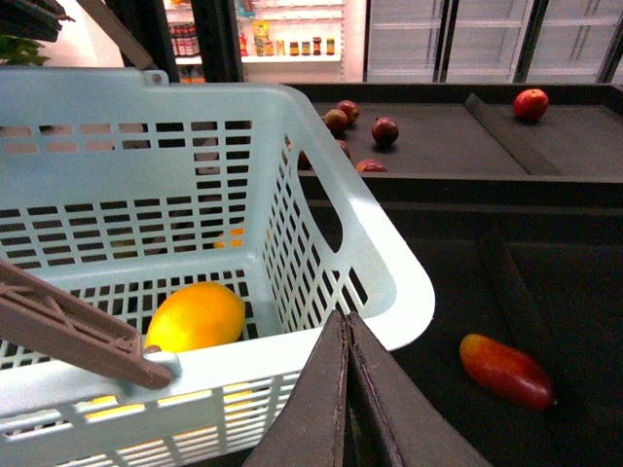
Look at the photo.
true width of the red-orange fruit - 6.5 cm
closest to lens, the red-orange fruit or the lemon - the lemon
